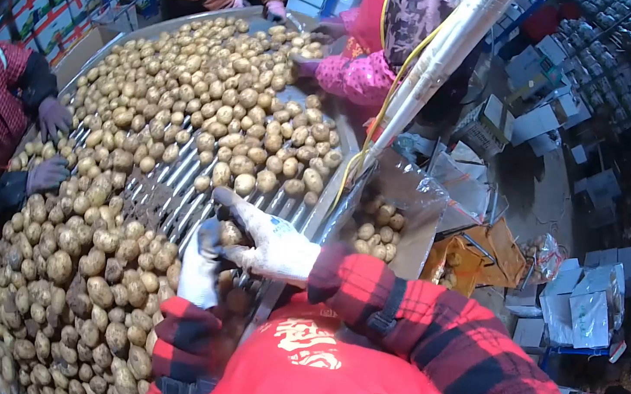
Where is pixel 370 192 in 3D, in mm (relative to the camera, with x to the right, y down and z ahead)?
(180, -15, 870)

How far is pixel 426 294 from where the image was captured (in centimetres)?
28.7

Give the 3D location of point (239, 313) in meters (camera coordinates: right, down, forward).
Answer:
(-0.161, 0.231, 0.490)

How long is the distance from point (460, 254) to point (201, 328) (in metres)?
0.969

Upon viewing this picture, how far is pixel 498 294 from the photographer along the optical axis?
169.7 cm

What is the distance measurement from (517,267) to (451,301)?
1438 millimetres

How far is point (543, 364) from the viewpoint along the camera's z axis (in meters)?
1.286

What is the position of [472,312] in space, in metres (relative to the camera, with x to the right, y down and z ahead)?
(0.187, 0.135, 0.256)

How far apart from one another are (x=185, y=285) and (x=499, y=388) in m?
0.366

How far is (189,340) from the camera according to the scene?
0.276 metres

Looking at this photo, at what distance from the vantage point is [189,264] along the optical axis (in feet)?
1.065

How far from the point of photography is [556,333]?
124.5cm

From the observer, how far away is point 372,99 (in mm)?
553

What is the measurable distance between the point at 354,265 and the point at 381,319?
7.6 cm

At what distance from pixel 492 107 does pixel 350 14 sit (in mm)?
1697

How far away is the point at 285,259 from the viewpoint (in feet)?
1.018

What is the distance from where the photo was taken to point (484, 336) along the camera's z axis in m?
0.195
